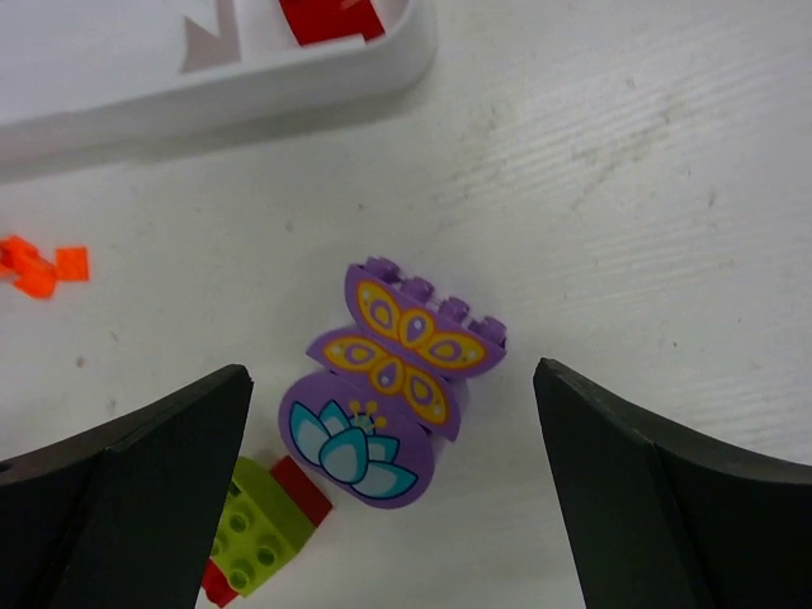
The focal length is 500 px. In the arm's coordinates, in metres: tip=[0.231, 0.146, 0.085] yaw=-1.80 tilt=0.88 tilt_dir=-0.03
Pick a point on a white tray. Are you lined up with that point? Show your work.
White tray: pixel (94, 70)
Spot straight below the gripper: (413, 361)
Gap right in the picture ≈ -0.149 m
Gap up in the picture ≈ 0.128 m
Picture right, in the arm's axes = (cos(yaw), sin(yaw)) = (cos(-1.80), sin(-1.80)) = (-0.227, -0.974)
Picture up, in the arm's axes = (-sin(yaw), cos(yaw)) = (0.974, -0.227)
Move = gap right × picture right + gap up × picture up = -0.149 × (-0.227, -0.974) + 0.128 × (0.974, -0.227) = (0.158, 0.116) m
Target = tip + move = (0.231, 0.146) + (0.158, 0.116) = (0.389, 0.262) m
Length of the move = √(0.158² + 0.116²) = 0.196 m
Lined up (within 0.02 m)? 0.196 ≥ 0.02, so no
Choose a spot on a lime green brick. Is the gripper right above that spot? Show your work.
Lime green brick: pixel (263, 529)
Spot straight below the gripper: (413, 361)
Gap right in the picture ≈ -0.058 m
Gap up in the picture ≈ -0.064 m
Picture right, in the arm's axes = (cos(yaw), sin(yaw)) = (cos(-1.80), sin(-1.80)) = (-0.227, -0.974)
Picture up, in the arm's axes = (-sin(yaw), cos(yaw)) = (0.974, -0.227)
Move = gap right × picture right + gap up × picture up = -0.058 × (-0.227, -0.974) + (-0.064) × (0.974, -0.227) = (-0.049, 0.071) m
Target = tip + move = (0.231, 0.146) + (-0.049, 0.071) = (0.182, 0.217) m
Length of the move = √((-0.049)² + 0.071²) = 0.086 m
Lined up (within 0.02 m)? 0.086 ≥ 0.02, so no
